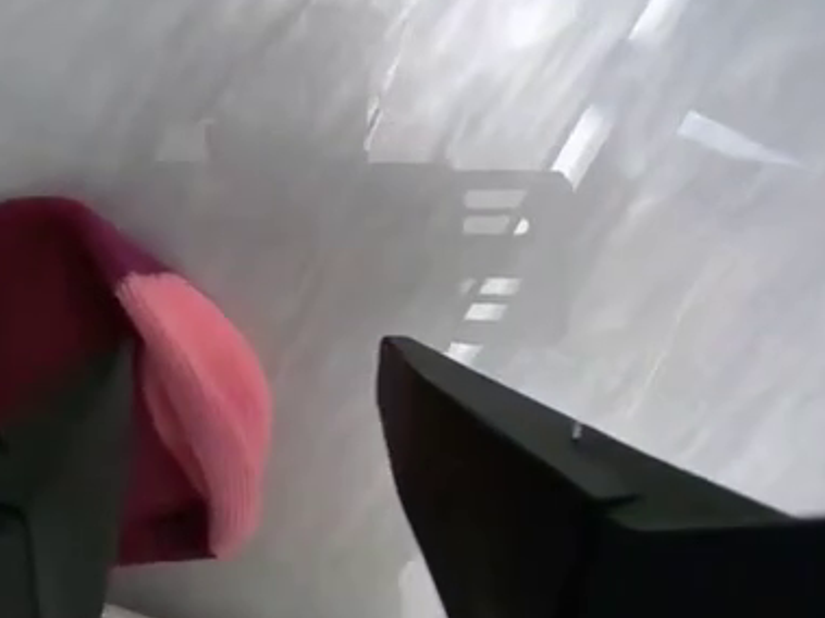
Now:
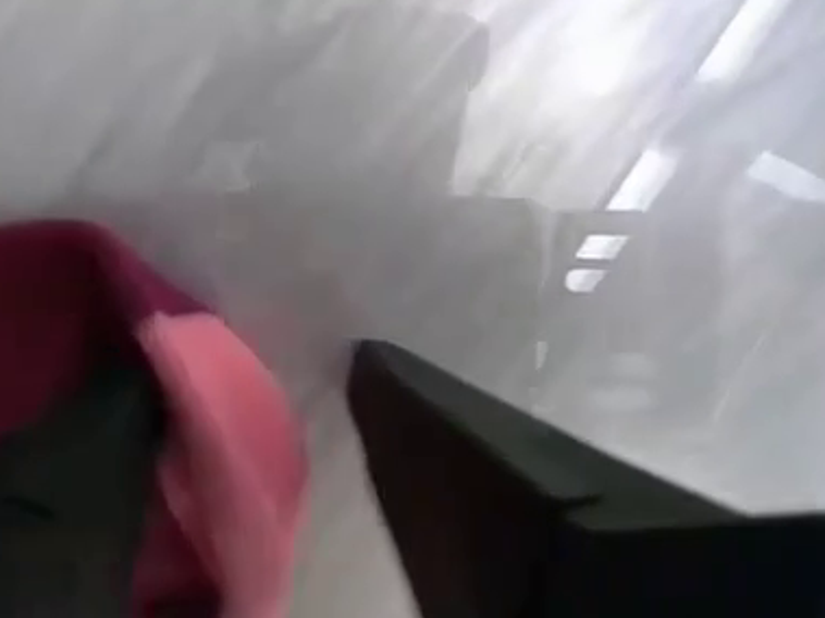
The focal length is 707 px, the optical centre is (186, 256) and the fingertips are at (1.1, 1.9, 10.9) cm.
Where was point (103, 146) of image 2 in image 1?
[101, 123]
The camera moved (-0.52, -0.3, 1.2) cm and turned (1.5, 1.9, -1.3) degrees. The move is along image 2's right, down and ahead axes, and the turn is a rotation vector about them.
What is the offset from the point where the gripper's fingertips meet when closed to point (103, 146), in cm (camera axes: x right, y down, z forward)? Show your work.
In image 1: (101, 123)
Lens distortion: small
Without the rotation = (101, 123) rotated by (-1.5, -1.9, 1.3) degrees = (80, 139)
Shift in x = 80 - 103 = -23 px
Pixels from centre = 80 - 186 = -106 px
Depth = (focal length * move right - pixels from centre * move ahead) / shift = (707 * (-0.52) - (-106) * 1.2) / (-23) = (-367.64 - (-127.2)) / (-23) = -240.44 / (-23) = 10.5 cm
Right of the camera = (x - centre x) * depth / focal length = (103 - 186) * 10.5 / 707 = -1.2 cm
Down from the camera = (y - centre y) * depth / focal length = (146 - 256) * 10.5 / 707 = -1.6 cm
From the fingertips = (right, down, depth) - fingertips = (-1.2, -1.6, 10.5) - (1.1, 1.9, 10.9) = (-2.3, -3.5, -0.4) cm
Would the fingertips close on that exact spot? no
